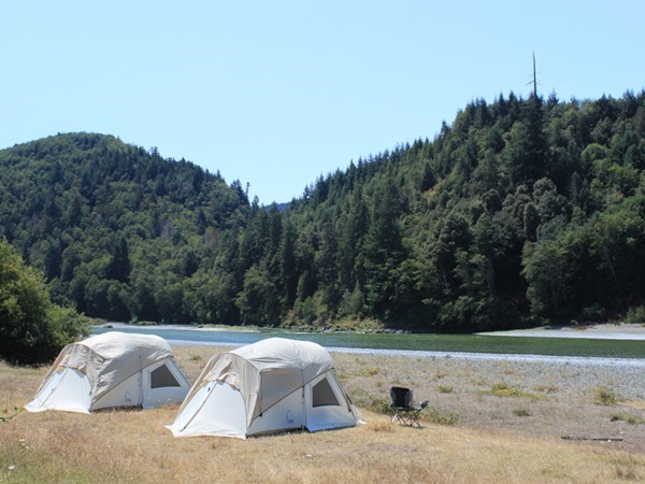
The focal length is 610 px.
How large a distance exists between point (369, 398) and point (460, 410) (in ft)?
12.1

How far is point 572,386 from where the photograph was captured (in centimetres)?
3003

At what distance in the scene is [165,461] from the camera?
12.5 metres

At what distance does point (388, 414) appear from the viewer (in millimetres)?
20453

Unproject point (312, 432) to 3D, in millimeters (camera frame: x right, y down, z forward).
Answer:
(-283, 5289, 16938)

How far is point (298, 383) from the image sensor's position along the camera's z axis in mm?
17297

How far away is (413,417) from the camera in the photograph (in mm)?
18781

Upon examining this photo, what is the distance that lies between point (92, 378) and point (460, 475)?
13.4 metres

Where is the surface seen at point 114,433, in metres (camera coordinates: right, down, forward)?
(-5.57, 5.14, 16.38)

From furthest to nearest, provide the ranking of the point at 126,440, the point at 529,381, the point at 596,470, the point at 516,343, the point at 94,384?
the point at 516,343 → the point at 529,381 → the point at 94,384 → the point at 126,440 → the point at 596,470

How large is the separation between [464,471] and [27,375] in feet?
72.7

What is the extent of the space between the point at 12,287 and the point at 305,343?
68.1 feet

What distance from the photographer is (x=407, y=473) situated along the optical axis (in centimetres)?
1162

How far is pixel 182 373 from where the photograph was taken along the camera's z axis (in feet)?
74.4

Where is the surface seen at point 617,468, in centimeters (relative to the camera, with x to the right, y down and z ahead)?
(596, 457, 1235)

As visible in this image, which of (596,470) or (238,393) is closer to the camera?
(596,470)

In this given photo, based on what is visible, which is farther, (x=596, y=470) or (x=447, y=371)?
(x=447, y=371)

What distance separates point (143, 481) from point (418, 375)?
25.8 metres

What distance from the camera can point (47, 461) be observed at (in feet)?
34.3

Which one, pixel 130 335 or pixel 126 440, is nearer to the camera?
pixel 126 440

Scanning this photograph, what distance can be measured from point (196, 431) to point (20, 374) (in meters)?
15.1

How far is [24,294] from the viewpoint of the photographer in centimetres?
3266

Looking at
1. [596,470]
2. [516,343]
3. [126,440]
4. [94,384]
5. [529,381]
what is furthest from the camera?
[516,343]
